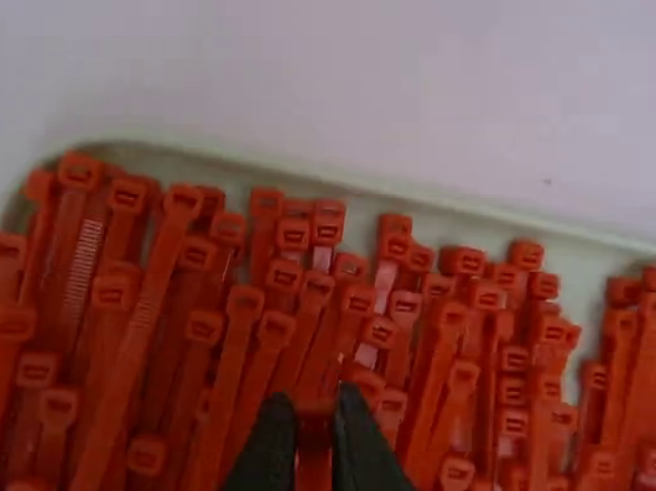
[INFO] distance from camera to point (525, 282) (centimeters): 16
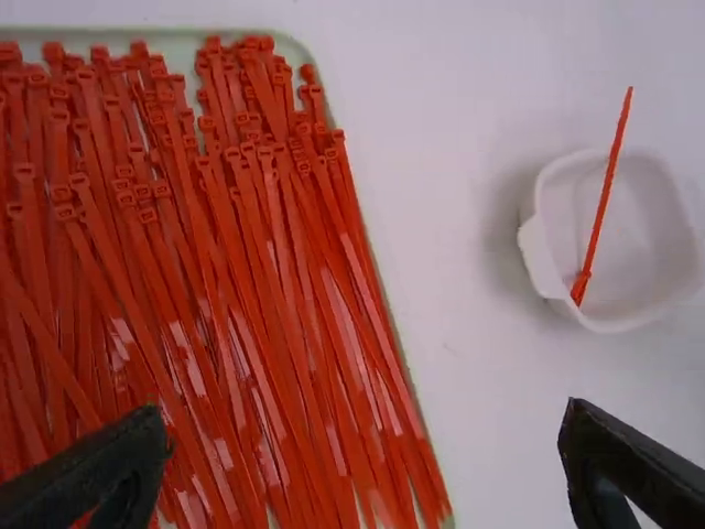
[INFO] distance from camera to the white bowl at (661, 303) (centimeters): 36
